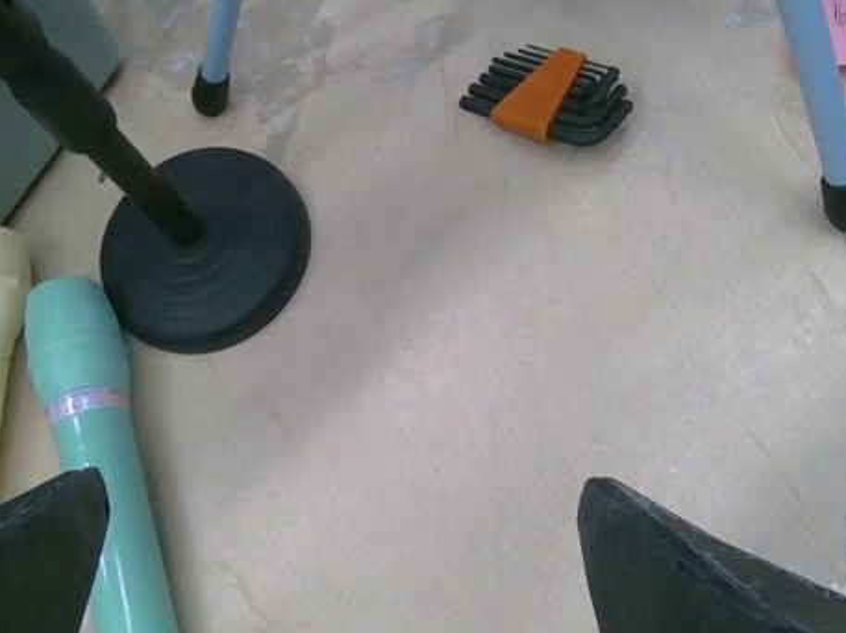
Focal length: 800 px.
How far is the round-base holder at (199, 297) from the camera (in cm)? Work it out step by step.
Physical span ~ 10.7 cm
Edges: (124, 325), (286, 178)
Span in pixels = sqrt((286 - 124)**2 + (325 - 178)**2) = 219 px
Distance from the camera = focal length * physical span / span in pixels = 800 * 10.7 / 219 = 39.1 cm
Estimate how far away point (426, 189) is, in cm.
39.3
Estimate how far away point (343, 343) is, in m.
0.38
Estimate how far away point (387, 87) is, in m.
0.42
